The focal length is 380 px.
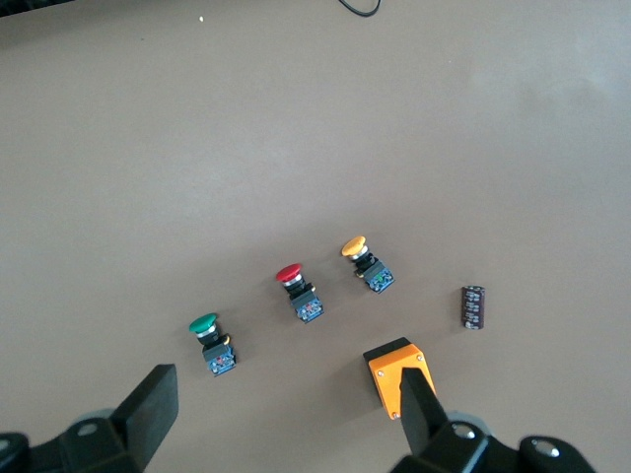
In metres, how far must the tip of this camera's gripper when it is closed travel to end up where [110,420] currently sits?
0.072

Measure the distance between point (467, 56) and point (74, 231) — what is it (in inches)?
23.79

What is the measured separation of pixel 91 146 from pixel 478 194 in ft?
1.808

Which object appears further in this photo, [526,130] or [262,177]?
[526,130]

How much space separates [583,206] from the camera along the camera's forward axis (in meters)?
0.609

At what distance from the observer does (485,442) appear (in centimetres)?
10.1

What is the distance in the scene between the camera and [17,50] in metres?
0.472

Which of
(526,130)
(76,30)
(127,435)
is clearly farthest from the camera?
(526,130)

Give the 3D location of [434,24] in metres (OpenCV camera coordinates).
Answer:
(0.168, -0.309, 0.546)

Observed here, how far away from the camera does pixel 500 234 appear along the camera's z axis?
592 millimetres

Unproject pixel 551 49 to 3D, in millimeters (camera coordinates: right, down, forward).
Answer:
(357, -288, 576)

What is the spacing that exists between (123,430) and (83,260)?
1.542 ft

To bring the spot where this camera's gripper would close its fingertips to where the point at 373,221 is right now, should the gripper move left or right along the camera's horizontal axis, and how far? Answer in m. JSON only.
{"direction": "right", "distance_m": 0.092}

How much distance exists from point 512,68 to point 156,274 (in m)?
0.600

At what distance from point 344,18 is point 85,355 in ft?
1.924

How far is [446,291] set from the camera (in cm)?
58.8

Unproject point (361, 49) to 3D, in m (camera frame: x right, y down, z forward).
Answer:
(0.061, -0.265, 0.535)

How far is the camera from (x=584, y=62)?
0.586 metres

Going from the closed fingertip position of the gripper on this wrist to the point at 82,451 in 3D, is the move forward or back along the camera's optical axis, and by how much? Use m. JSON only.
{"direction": "back", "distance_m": 0.066}

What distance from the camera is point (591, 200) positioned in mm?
610

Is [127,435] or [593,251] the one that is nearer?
[127,435]

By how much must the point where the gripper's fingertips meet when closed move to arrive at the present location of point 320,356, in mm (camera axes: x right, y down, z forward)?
(15, 116, 404)

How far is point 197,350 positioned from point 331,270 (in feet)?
0.728

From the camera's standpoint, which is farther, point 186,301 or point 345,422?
point 345,422

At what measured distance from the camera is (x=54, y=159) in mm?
489

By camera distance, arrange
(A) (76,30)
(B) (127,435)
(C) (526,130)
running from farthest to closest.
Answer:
(C) (526,130), (A) (76,30), (B) (127,435)

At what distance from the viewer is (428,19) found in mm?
545
